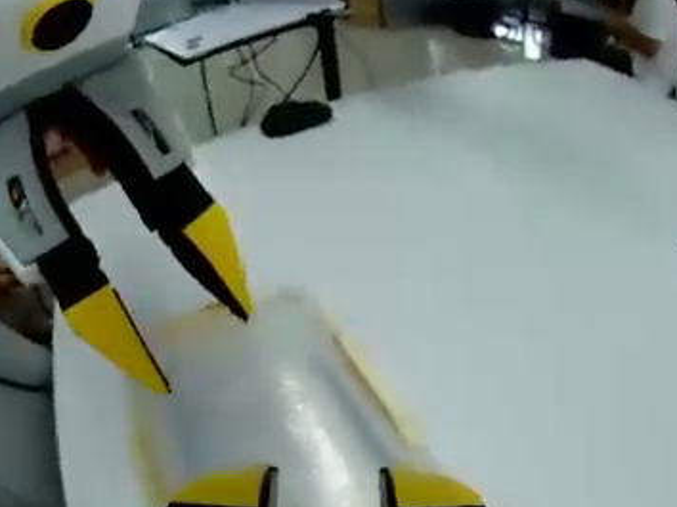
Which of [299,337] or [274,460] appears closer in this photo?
[274,460]

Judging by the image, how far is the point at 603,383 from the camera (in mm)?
220

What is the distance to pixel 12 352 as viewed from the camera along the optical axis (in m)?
0.243

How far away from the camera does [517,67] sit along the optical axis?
29.10 inches

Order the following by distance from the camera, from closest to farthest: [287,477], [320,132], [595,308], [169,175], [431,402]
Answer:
[169,175] → [287,477] → [431,402] → [595,308] → [320,132]

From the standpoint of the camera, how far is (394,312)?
0.936 feet

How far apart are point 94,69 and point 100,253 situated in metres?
0.301

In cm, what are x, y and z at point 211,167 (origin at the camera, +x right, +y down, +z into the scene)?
(-15.8, -11.1, 48.6)

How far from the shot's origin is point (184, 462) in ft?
0.692

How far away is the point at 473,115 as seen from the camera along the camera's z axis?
0.535m

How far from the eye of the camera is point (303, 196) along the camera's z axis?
40.9 cm

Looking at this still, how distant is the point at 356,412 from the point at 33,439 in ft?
0.800

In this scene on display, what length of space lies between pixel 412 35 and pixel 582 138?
4.324m

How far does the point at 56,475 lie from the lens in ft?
0.694

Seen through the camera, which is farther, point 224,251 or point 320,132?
point 320,132

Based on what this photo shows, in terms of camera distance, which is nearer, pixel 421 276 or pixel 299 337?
pixel 299 337

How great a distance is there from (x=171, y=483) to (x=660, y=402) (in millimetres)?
328

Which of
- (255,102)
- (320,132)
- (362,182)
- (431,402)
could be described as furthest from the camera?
(255,102)

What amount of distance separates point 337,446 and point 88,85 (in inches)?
8.83

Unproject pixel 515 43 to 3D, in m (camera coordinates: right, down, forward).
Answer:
(1.992, -2.404, 3.823)

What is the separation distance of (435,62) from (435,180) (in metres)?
3.280

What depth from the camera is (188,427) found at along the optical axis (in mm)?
229

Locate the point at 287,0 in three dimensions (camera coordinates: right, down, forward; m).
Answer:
(-0.083, -0.447, 0.611)
